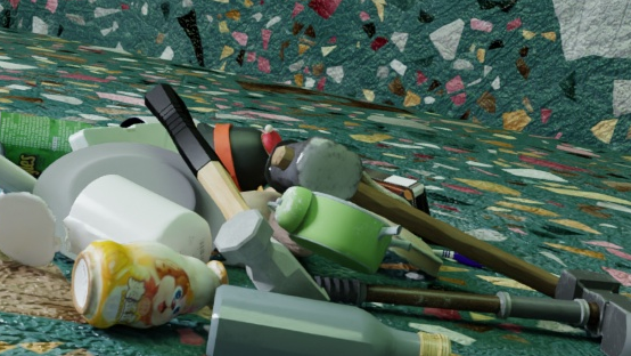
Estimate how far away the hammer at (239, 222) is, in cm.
88.7
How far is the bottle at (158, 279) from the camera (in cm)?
74.9
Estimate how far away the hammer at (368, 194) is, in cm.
96.9
